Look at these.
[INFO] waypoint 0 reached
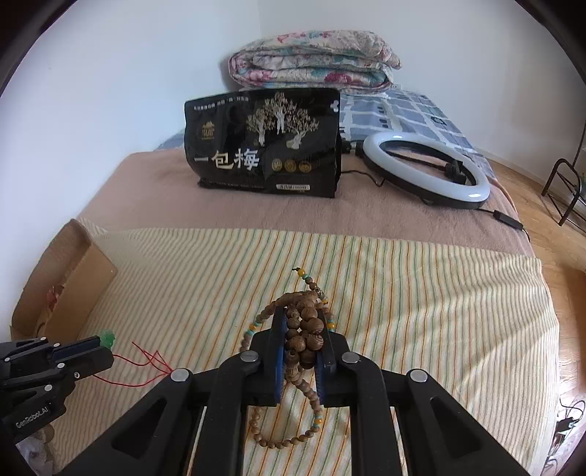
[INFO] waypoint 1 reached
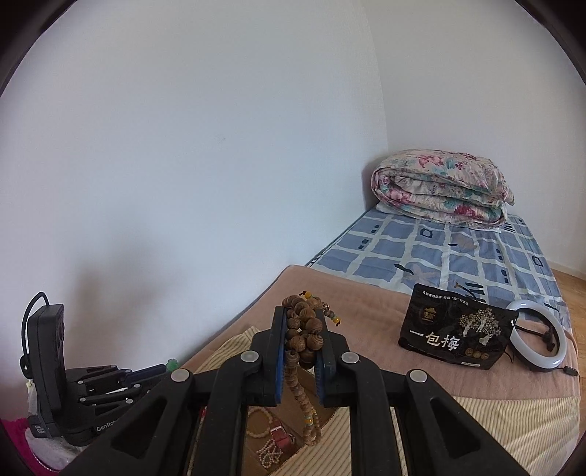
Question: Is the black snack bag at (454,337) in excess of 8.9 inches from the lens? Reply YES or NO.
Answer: YES

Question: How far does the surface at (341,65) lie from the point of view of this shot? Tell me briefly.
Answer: About 27.9 inches.

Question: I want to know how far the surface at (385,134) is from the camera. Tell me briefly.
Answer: The surface at (385,134) sits about 48.8 inches away.

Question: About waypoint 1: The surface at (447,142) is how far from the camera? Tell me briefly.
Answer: 41.5 inches from the camera.

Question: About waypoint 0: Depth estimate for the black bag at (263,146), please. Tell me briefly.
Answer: Its depth is about 10.8 inches.

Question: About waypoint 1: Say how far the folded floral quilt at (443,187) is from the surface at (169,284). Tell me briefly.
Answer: Best guess: 43.6 inches.

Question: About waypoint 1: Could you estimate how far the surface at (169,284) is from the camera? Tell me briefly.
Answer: That's 16.0 inches.

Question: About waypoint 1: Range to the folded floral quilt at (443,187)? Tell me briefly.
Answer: Its depth is about 33.3 inches.

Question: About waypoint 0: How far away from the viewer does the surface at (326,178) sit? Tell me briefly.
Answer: Its depth is about 10.9 inches.

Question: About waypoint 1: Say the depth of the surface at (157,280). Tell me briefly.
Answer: Looks like 15.2 inches.

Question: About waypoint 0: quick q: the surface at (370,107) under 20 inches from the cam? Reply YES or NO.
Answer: NO

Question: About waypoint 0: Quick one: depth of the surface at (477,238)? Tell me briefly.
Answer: I'd estimate 9.3 inches.

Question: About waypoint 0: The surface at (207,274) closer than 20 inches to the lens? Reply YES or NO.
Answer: YES

